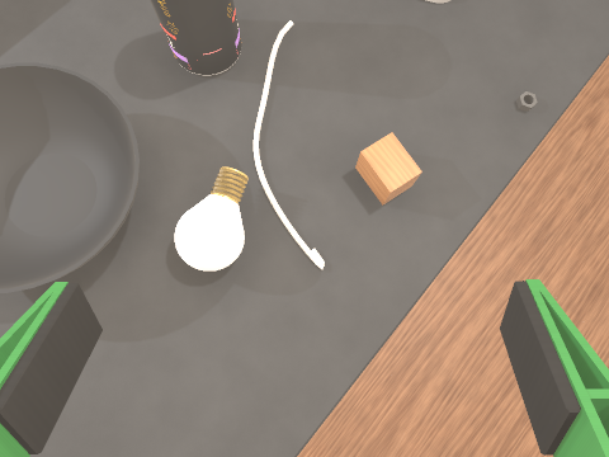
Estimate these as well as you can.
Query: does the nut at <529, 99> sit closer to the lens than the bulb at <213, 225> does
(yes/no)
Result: No
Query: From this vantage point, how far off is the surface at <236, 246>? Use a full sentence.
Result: Looking through the camera, the surface at <236, 246> is about 37.1cm away.
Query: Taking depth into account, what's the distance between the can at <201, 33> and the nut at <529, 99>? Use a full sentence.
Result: Going straight from the can at <201, 33> to the nut at <529, 99> covers 31.7cm.
